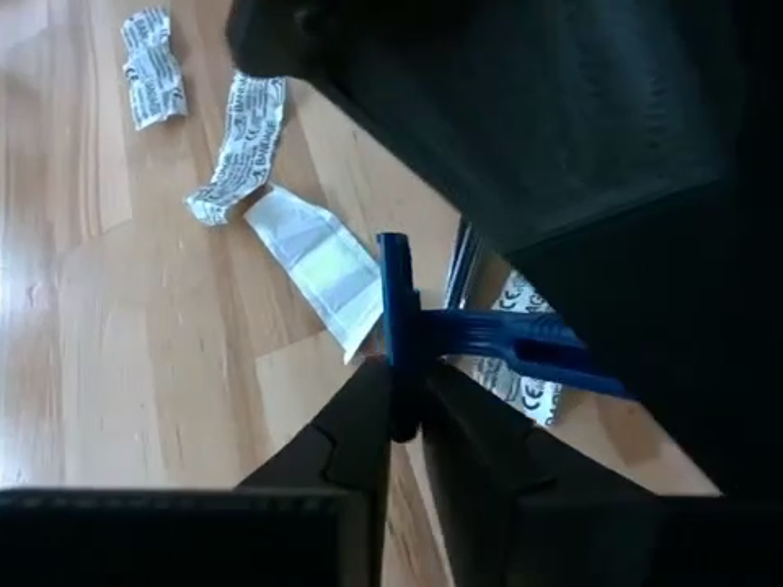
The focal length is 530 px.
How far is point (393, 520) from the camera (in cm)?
15.8
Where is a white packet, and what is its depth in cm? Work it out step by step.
Position in the image: (323, 258)
Edge pixels: (296, 283), (356, 241)
Apparent size = √((356 − 296)² + (283 − 241)²) = 73 px
Physical size ≈ 2.7 cm
Distance = focal length × physical size ÷ apparent size = 530 × 2.7 ÷ 73 = 19.6 cm
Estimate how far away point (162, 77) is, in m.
0.263
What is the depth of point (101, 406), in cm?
20.8
